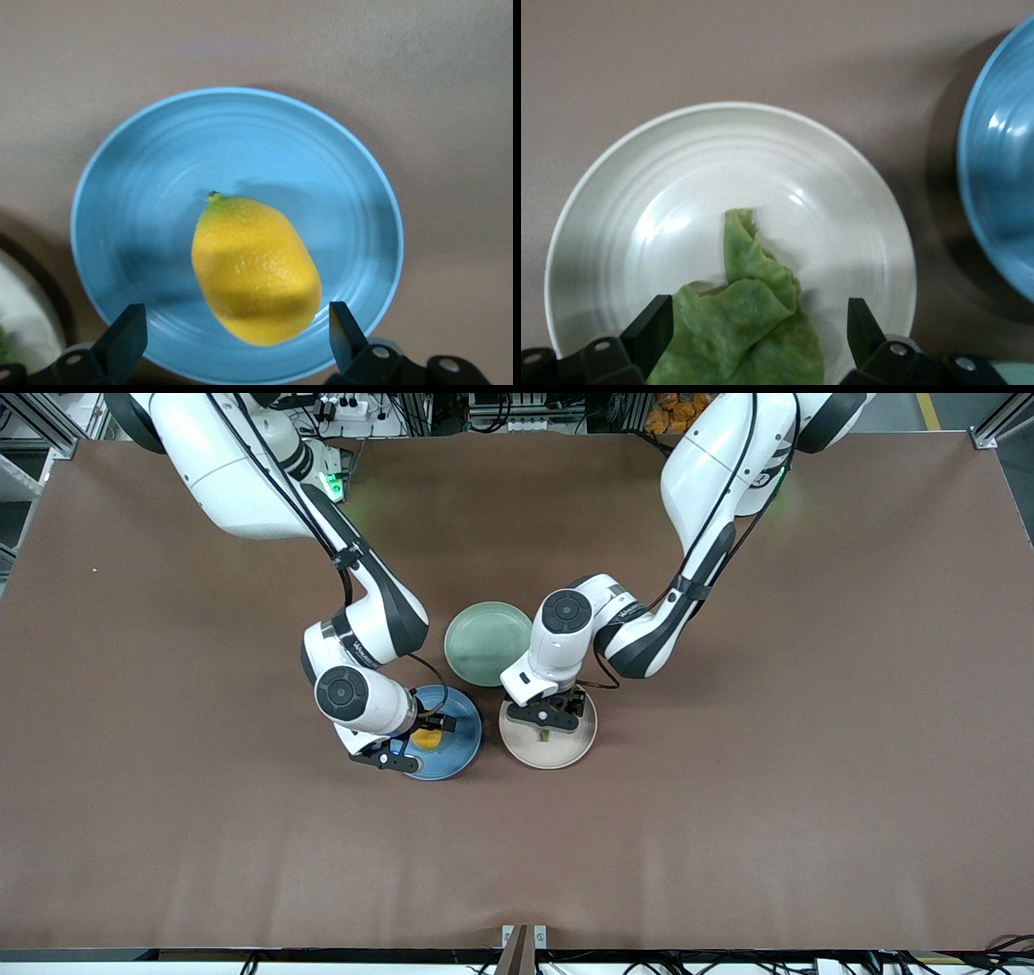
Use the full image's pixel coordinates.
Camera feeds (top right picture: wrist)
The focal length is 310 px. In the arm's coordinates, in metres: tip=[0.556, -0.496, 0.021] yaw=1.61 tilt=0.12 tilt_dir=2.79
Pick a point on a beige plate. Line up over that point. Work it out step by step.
Beige plate: pixel (682, 185)
Going straight down, the gripper lands at: (760, 312)
Gap right in the picture ≈ -0.044 m
Gap up in the picture ≈ 0.070 m
Picture right, in the arm's axes = (cos(yaw), sin(yaw)) = (cos(1.61), sin(1.61)) = (-0.039, 0.999)
Picture up, in the arm's axes = (-sin(yaw), cos(yaw)) = (-0.999, -0.039)
Move = gap right × picture right + gap up × picture up = -0.044 × (-0.039, 0.999) + 0.070 × (-0.999, -0.039) = (-0.068, -0.047) m
Goal = tip + move = (0.556, -0.496) + (-0.068, -0.047) = (0.488, -0.543) m
Length of the move = √((-0.068)² + (-0.047)²) = 0.083 m
Lined up before the move (within 0.02 m)? 0.083 ≥ 0.02, so no
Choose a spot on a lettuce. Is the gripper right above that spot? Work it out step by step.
Lettuce: pixel (746, 320)
Going straight down, the gripper lands at: (760, 312)
Gap right in the picture ≈ -0.007 m
Gap up in the picture ≈ -0.004 m
Picture right, in the arm's axes = (cos(yaw), sin(yaw)) = (cos(1.61), sin(1.61)) = (-0.039, 0.999)
Picture up, in the arm's axes = (-sin(yaw), cos(yaw)) = (-0.999, -0.039)
Move = gap right × picture right + gap up × picture up = -0.007 × (-0.039, 0.999) + (-0.004) × (-0.999, -0.039) = (0.004, -0.007) m
Goal = tip + move = (0.556, -0.496) + (0.004, -0.007) = (0.560, -0.503) m
Length of the move = √(0.004² + (-0.007)²) = 0.008 m
Lined up (within 0.02 m)? 0.008 < 0.02, so yes
